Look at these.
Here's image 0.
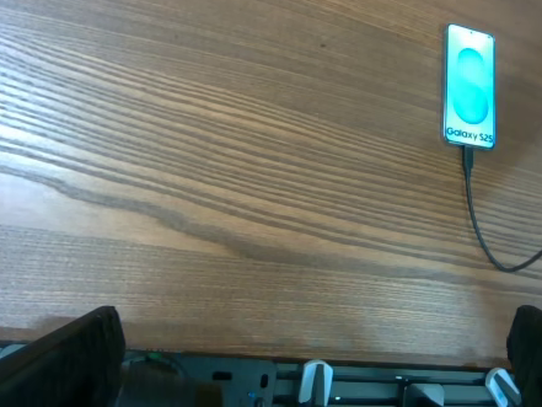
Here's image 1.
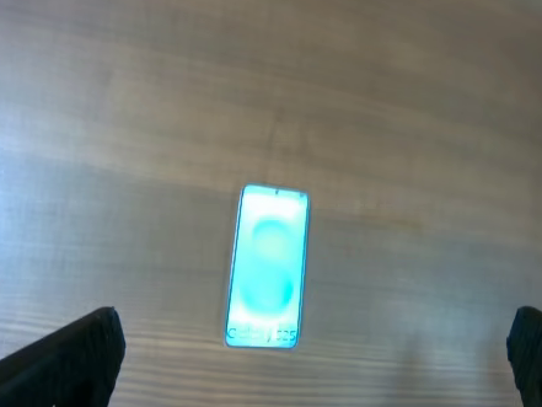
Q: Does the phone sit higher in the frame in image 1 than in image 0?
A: no
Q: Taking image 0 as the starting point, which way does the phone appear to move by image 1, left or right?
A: left
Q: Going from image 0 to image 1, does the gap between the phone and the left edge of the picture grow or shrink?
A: shrink
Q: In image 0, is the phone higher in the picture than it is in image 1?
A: yes
